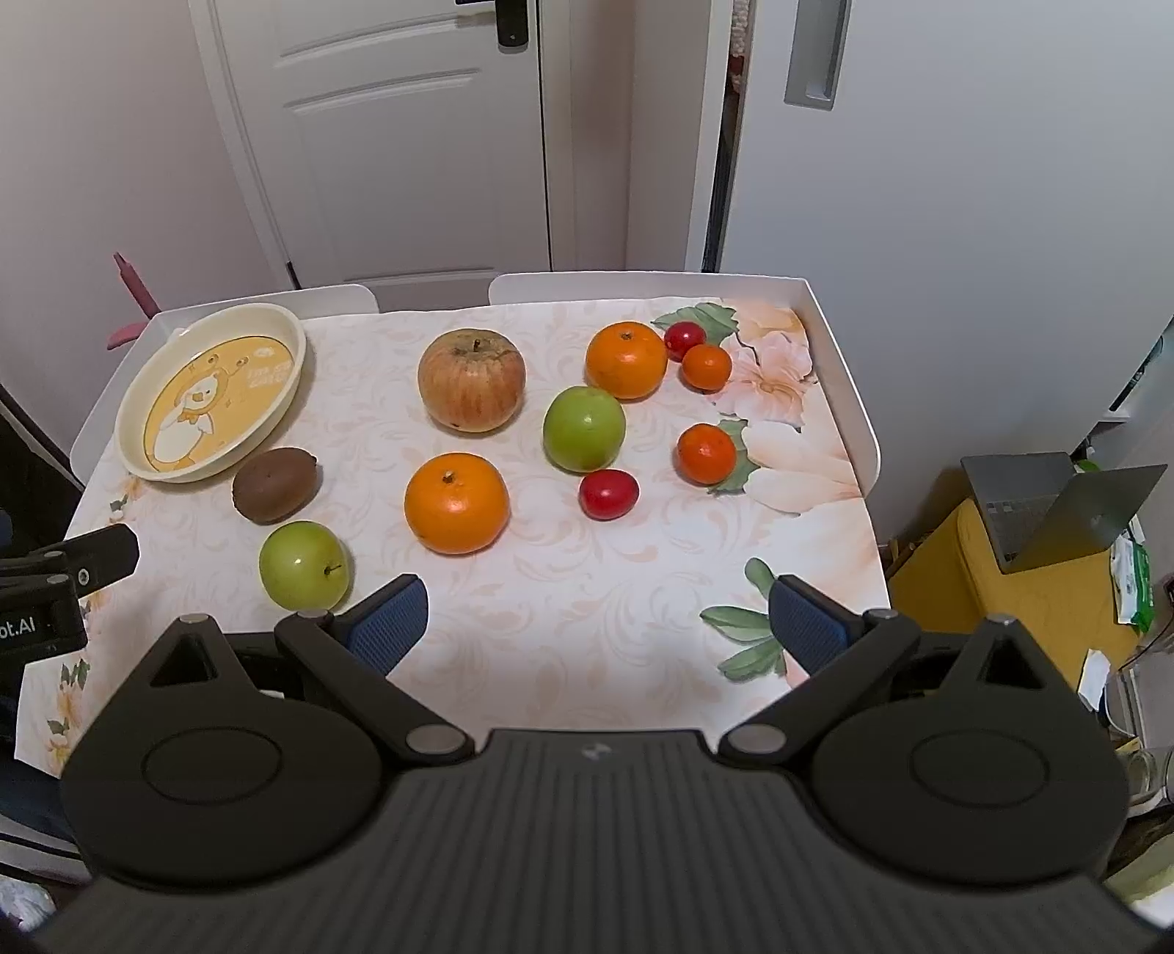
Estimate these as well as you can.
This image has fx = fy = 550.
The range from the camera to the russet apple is 339 mm.
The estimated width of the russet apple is 72 mm.
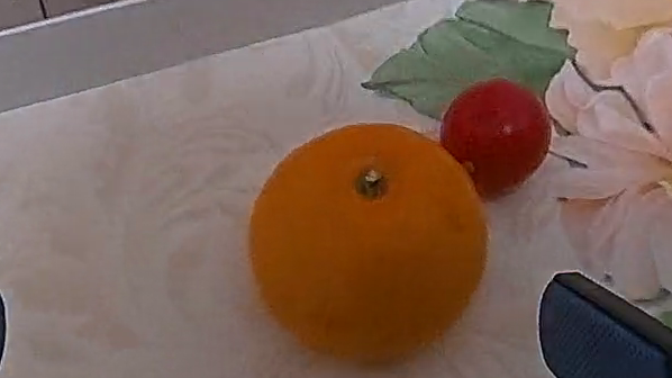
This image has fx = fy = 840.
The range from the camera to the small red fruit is 231 mm.
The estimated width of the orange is 59 mm.
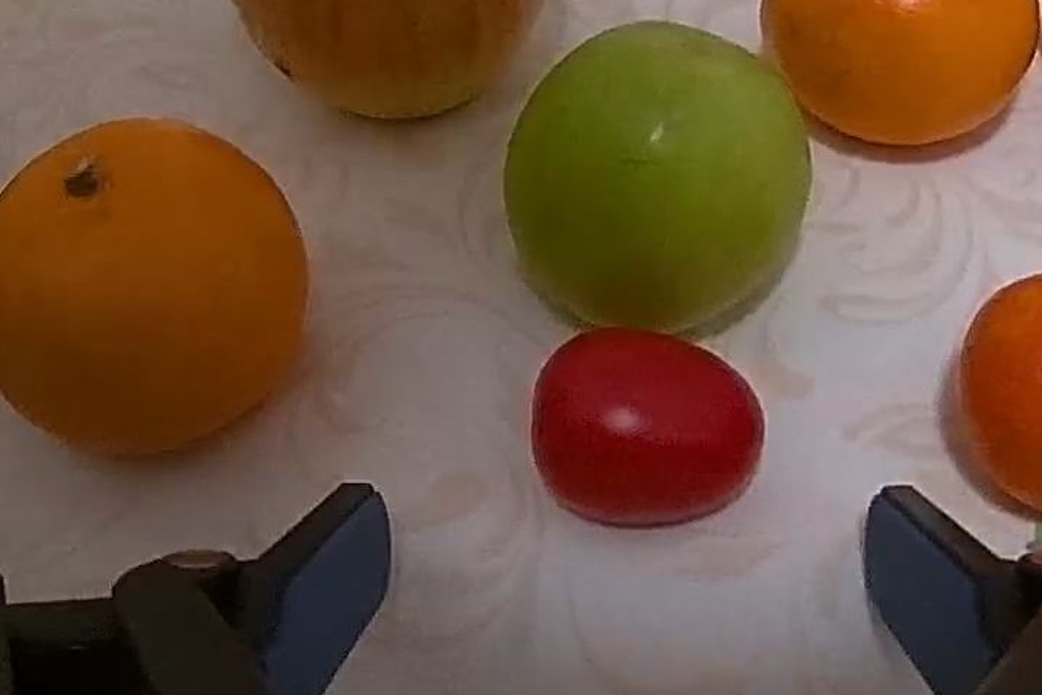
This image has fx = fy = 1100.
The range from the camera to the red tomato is 161 mm.
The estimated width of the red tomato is 36 mm.
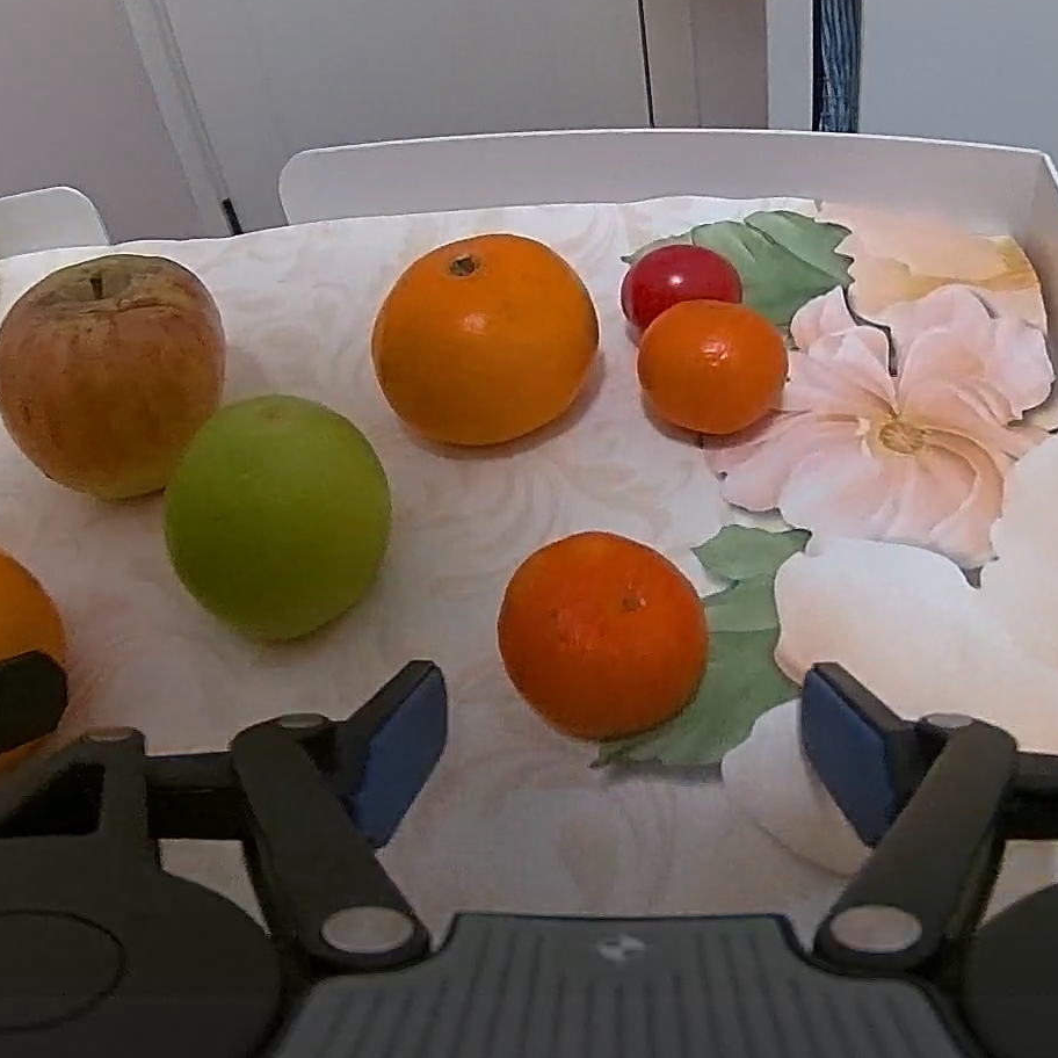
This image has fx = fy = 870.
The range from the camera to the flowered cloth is 225 mm.
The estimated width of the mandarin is 39 mm.
